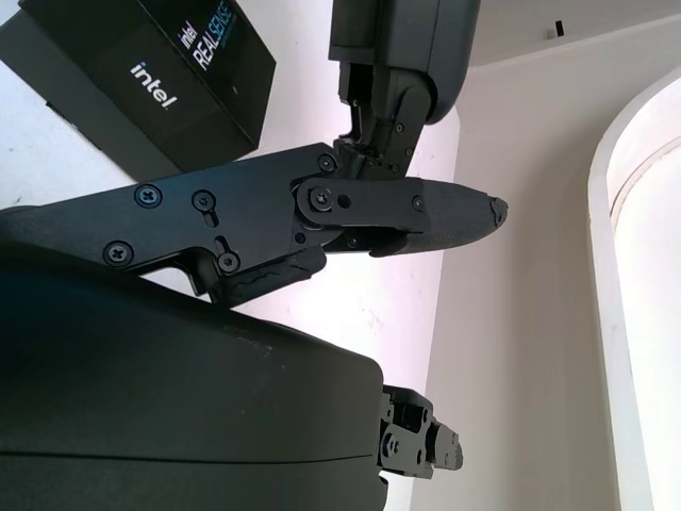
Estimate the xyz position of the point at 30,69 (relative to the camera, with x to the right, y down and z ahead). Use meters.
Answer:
(-0.136, -0.079, 0.176)

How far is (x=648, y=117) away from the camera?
809 millimetres

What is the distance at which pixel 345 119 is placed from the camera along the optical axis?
1.500 feet

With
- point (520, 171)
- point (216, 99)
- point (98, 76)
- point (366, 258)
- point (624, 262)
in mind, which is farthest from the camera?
point (520, 171)

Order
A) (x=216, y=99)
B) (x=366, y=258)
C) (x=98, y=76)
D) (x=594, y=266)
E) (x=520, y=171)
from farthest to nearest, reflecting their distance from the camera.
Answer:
1. (x=520, y=171)
2. (x=594, y=266)
3. (x=366, y=258)
4. (x=216, y=99)
5. (x=98, y=76)

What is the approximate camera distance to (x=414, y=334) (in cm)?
65.8

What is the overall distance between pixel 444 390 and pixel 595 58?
967mm

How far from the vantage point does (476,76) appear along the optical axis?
4.325 ft

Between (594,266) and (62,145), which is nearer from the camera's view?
(62,145)

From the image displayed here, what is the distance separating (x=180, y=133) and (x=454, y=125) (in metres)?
0.822

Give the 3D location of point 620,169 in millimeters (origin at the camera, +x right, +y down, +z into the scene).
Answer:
(545, -174, 834)

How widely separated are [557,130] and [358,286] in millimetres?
820

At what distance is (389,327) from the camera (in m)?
0.563

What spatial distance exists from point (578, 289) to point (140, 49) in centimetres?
79.1

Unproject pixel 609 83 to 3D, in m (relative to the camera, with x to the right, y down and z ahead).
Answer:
(0.643, -0.428, 1.027)

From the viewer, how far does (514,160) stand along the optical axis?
3.411 ft

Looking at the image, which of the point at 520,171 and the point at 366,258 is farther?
the point at 520,171

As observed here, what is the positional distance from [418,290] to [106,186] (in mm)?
534

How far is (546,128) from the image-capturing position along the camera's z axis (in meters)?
1.047

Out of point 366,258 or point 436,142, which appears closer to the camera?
point 366,258

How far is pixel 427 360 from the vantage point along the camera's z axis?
0.715 m

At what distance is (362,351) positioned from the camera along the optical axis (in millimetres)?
484

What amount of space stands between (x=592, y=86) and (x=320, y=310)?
1.032 m
